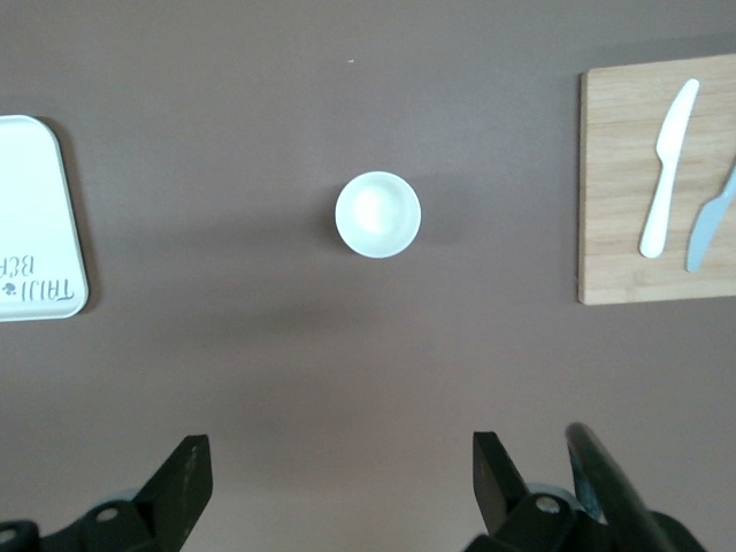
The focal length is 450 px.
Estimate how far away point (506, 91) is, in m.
0.45
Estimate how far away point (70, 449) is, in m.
0.55
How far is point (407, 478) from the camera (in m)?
0.54
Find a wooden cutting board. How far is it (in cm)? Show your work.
Location: (627, 100)
Endpoints: (657, 62), (657, 299)
Size in pixels = 299 - 62 = 237 px
Real size ≈ 23.7 cm
Depth = focal length · real size / size in pixels = 450 · 23.7 / 237 = 45.0 cm
